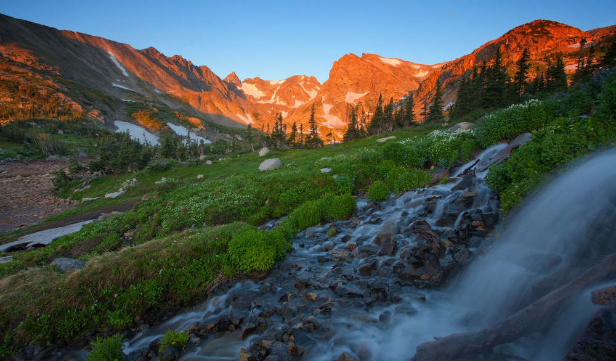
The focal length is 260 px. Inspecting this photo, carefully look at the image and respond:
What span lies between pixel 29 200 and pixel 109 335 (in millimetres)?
39311

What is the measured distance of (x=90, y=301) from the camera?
23.0 ft

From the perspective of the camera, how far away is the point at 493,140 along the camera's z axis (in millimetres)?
13742

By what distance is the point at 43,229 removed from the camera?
19.2 metres

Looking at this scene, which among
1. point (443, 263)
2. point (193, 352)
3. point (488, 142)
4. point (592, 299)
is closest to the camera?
point (592, 299)

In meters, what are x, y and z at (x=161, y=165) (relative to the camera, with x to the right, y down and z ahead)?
(-20.50, -2.06, 35.72)

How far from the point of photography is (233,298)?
737 centimetres

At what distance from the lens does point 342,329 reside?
5.68 meters

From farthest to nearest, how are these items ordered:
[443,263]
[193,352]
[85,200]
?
[85,200], [443,263], [193,352]

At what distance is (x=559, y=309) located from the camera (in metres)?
3.90

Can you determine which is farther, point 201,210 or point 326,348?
point 201,210

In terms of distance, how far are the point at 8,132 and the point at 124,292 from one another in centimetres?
11460

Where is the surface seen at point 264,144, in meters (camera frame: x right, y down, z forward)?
(-11.84, -9.74, 69.81)

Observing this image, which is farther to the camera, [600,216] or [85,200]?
[85,200]

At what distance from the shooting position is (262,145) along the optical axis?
2876 inches

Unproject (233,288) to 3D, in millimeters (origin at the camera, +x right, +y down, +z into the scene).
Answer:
(-2317, 3337, 7926)

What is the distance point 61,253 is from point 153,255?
8164 mm

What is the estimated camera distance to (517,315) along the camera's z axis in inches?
165

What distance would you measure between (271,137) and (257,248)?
62.0m

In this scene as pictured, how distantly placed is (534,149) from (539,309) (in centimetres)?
559

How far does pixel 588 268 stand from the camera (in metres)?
4.40

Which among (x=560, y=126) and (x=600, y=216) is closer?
(x=600, y=216)

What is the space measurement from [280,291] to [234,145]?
72030mm
